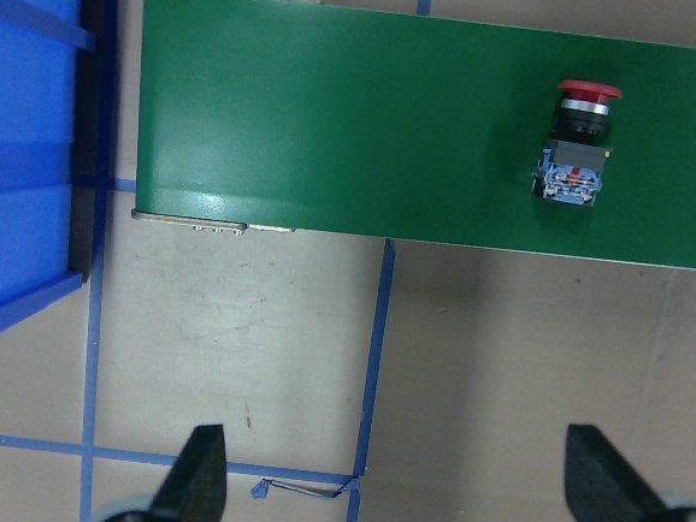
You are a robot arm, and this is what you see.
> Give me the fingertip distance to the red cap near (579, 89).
28.5 cm
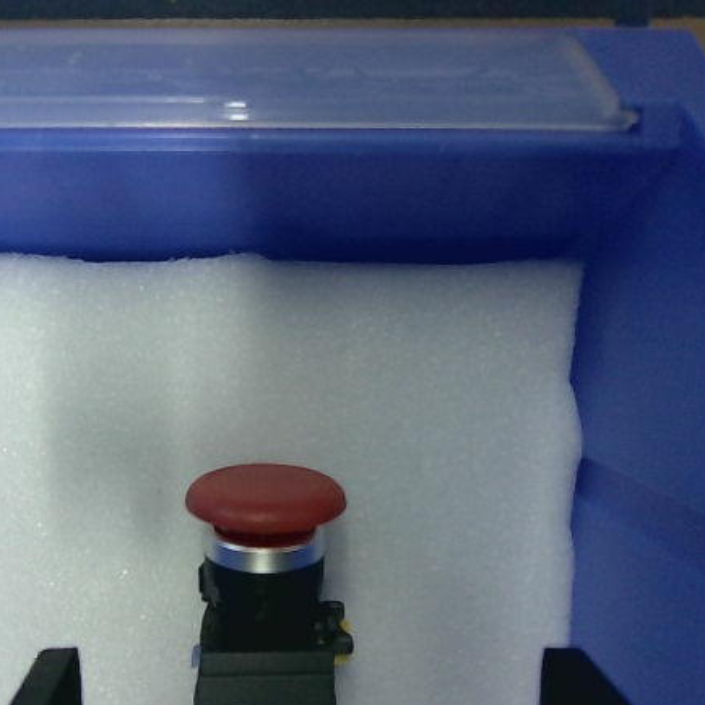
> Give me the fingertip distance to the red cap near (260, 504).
3.6 cm
